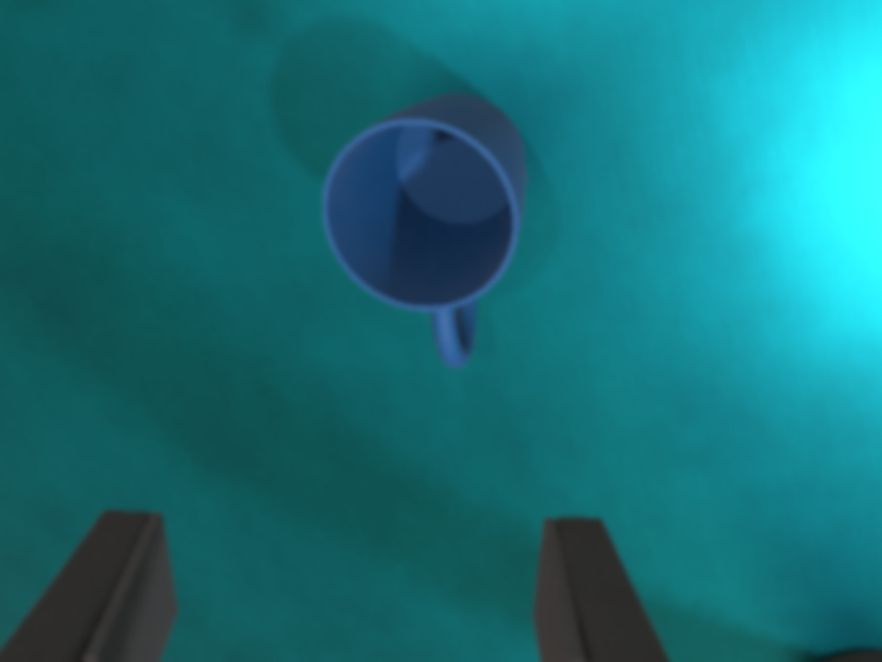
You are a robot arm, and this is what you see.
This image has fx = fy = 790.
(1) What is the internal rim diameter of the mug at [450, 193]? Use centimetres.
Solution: 7.0
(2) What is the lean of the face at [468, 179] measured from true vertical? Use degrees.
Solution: 90
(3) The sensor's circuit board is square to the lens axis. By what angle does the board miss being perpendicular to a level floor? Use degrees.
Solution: 60
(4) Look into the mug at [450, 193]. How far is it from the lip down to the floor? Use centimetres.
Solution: 7.7
